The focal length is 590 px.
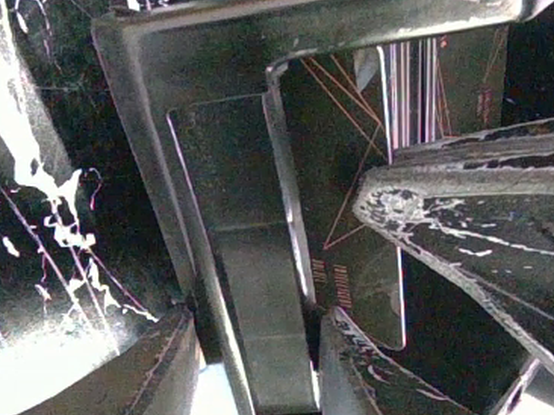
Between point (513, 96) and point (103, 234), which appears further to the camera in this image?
point (513, 96)

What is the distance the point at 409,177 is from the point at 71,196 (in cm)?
7.2

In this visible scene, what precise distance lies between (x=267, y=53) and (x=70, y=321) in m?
0.083

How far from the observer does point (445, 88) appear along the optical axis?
21.8 cm

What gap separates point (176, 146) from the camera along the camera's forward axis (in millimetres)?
103

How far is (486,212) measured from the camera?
0.102m

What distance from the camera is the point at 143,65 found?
0.310 feet

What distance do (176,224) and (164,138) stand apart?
0.019 m

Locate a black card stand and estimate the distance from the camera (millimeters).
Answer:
(232, 67), 94 millimeters

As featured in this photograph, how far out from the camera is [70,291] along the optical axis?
0.446 feet

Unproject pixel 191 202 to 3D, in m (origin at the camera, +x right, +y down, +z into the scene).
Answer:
(-0.016, -0.001, 0.111)

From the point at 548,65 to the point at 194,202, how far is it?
0.178 meters

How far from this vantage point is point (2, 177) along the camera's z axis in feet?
0.383

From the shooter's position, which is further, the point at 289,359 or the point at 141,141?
the point at 289,359

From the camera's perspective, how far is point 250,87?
0.096 m

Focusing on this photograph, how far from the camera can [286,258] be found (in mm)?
120

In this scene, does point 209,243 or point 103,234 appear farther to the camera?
point 103,234

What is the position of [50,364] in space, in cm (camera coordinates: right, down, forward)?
(-5.4, 3.7, 13.7)
